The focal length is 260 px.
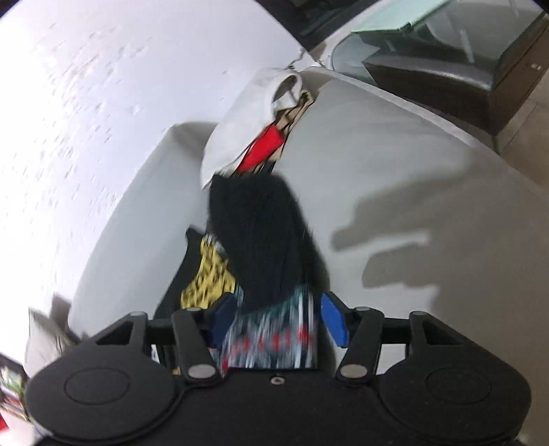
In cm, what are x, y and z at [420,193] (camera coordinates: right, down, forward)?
(10.8, -2.3, 17.1)

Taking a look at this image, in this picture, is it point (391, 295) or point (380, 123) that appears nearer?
point (391, 295)

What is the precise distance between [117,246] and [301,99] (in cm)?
53.6

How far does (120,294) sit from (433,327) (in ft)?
2.430

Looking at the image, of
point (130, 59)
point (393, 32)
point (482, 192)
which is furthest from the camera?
point (130, 59)

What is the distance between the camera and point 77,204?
1.935ft

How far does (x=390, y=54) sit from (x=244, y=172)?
36.2 centimetres

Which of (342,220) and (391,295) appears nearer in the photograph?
(391,295)

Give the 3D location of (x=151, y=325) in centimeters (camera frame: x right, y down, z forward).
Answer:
(-4.4, 3.5, 7.9)

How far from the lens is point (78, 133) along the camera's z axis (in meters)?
0.489

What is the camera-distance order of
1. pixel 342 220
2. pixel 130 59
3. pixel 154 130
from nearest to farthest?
pixel 342 220, pixel 130 59, pixel 154 130

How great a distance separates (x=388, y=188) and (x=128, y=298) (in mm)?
688

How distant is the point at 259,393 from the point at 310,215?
0.206 m

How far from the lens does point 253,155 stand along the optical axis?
1.180 feet

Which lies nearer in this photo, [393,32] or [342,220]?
[342,220]

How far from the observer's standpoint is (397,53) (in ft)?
1.188

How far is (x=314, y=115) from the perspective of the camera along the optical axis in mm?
308

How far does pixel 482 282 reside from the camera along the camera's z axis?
11.4 centimetres

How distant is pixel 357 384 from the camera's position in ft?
0.165

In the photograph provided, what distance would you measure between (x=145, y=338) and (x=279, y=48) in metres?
0.611

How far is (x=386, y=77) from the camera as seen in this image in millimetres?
415

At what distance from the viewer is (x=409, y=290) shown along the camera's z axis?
146 millimetres

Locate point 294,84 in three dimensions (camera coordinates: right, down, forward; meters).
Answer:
(0.026, -0.190, 0.322)
